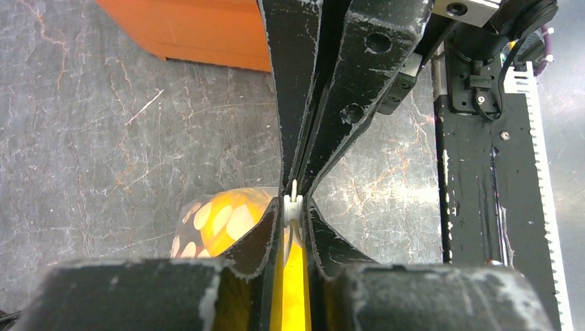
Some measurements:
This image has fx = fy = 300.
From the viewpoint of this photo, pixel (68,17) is 17.5 in away.
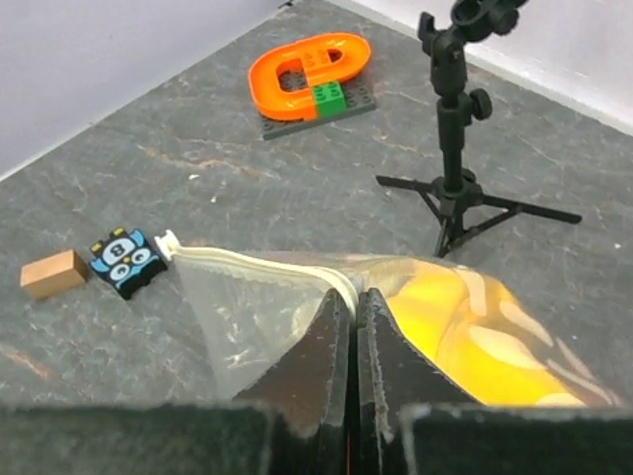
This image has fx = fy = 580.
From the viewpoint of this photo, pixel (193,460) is 1.3 in away.
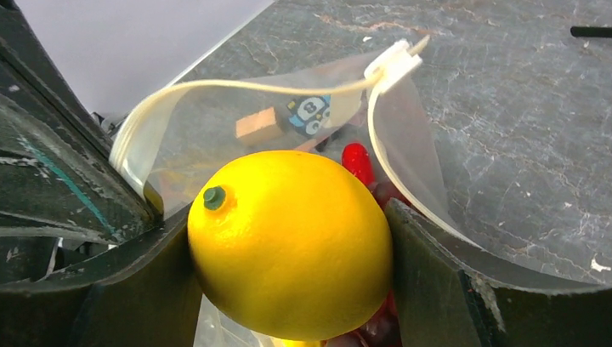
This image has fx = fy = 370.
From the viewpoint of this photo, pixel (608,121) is 11.4 in away.
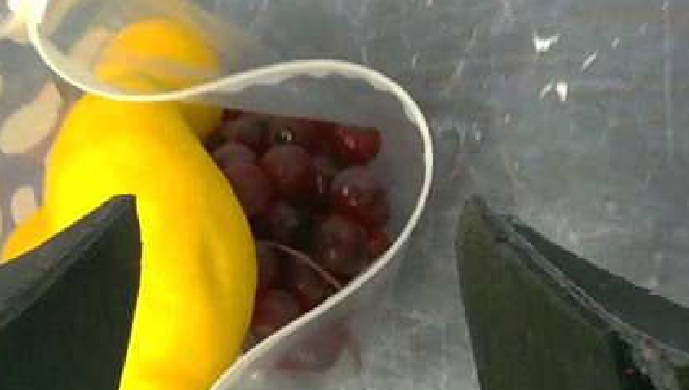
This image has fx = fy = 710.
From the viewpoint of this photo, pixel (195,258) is 8.2 in away.
